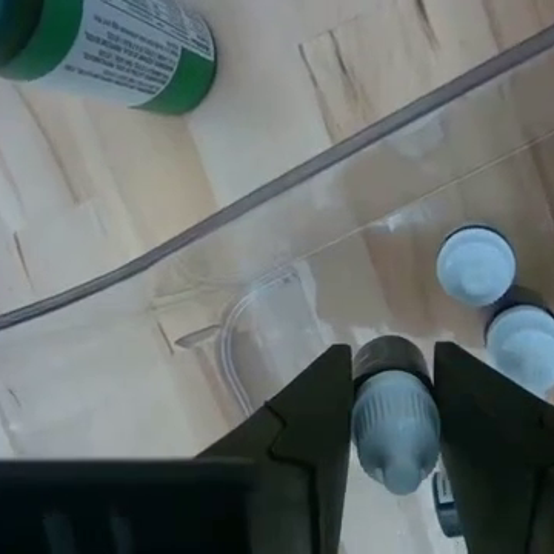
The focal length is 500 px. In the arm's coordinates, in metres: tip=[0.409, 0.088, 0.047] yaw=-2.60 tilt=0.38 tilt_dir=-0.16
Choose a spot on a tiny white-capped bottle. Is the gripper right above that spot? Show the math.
Tiny white-capped bottle: at (476, 259)
Going straight down, the gripper lands at: (397, 369)
Gap right in the image: about 0.016 m
Gap up in the image: about 0.024 m
Image right, in the arm's axes = (cos(yaw), sin(yaw)) = (cos(-2.60), sin(-2.60)) = (-0.857, -0.516)
Image up, in the arm's axes = (-sin(yaw), cos(yaw)) = (0.516, -0.857)
Move = gap right * image right + gap up * image up = 0.016 * (-0.857, -0.516) + 0.024 * (0.516, -0.857) = (-0.001, -0.029) m
New position = tip + move = (0.409, 0.088) + (-0.001, -0.029) = (0.408, 0.059) m
Distance to move = sqrt((-0.001)^2 + (-0.029)^2) = 0.029 m
Lined up (within 0.02 m)? 0.029 >= 0.02, so no
